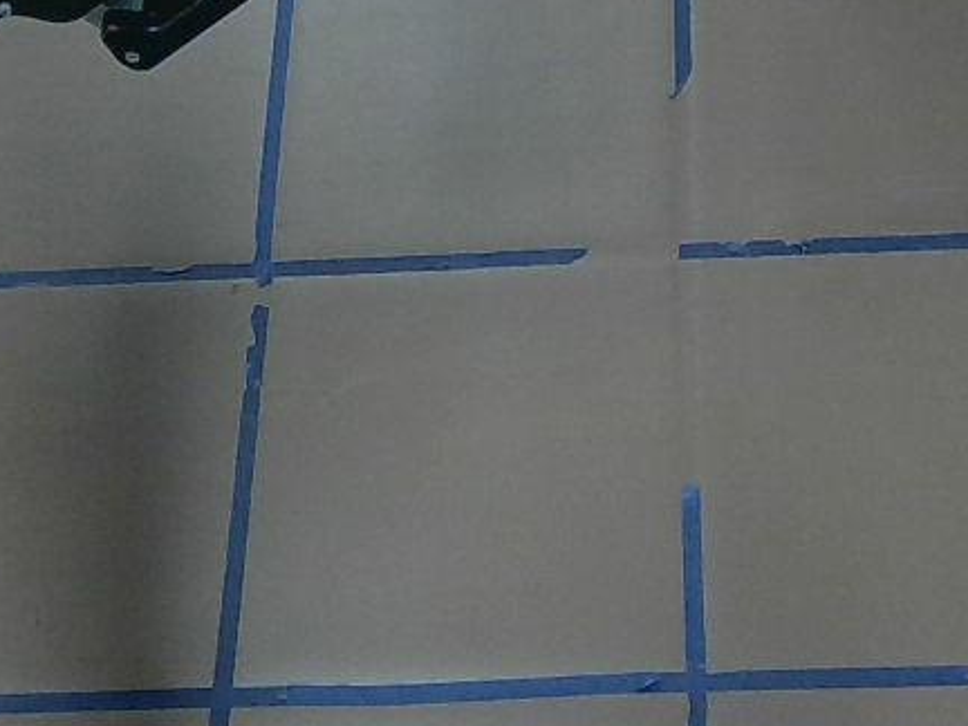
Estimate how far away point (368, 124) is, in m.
0.935
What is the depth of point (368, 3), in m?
0.965
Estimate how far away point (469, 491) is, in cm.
83.3
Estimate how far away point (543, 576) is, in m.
0.809
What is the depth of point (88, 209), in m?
0.914
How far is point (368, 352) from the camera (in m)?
0.869
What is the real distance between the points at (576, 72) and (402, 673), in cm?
36.4
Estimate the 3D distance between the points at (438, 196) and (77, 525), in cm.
26.6
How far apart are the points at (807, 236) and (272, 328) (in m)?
0.305
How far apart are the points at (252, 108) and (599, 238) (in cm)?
23.0
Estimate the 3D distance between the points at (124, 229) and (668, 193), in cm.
31.7
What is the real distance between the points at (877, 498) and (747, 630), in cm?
9.8
